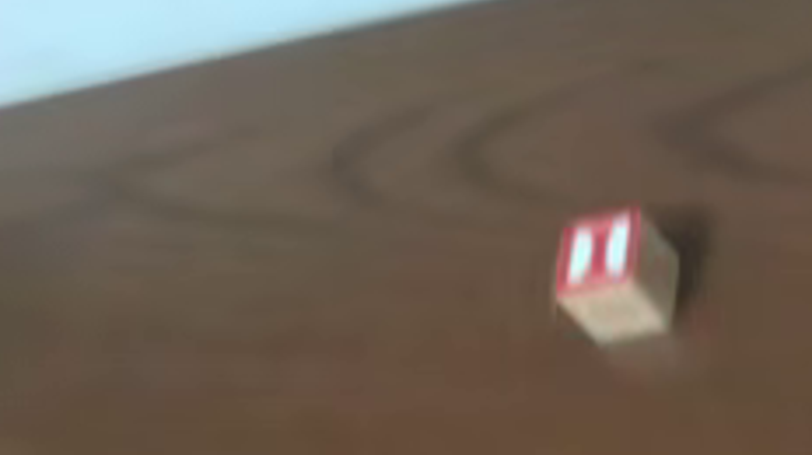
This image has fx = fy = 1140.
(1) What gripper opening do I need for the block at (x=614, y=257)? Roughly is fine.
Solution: The block at (x=614, y=257): about 40 mm.
